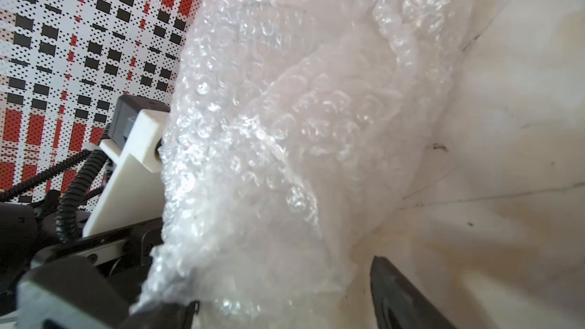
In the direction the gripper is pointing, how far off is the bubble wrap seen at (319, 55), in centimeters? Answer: Around 3.2 cm forward.
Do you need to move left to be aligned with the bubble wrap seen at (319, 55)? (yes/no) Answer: No
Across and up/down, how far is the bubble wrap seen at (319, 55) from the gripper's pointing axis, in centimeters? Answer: Go 1.5 cm right and 7.6 cm up.
